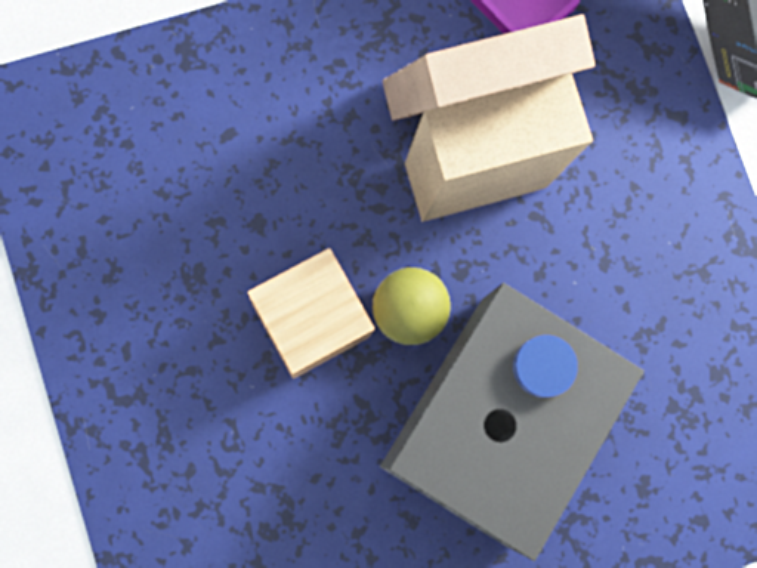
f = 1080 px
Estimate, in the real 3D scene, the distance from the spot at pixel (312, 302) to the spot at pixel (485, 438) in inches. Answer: 4
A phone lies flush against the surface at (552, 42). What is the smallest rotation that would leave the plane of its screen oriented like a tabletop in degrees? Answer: 15
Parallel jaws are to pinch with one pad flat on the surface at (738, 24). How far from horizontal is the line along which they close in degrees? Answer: 0
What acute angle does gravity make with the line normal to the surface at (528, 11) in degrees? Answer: 0
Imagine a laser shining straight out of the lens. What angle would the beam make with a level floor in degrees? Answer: 81
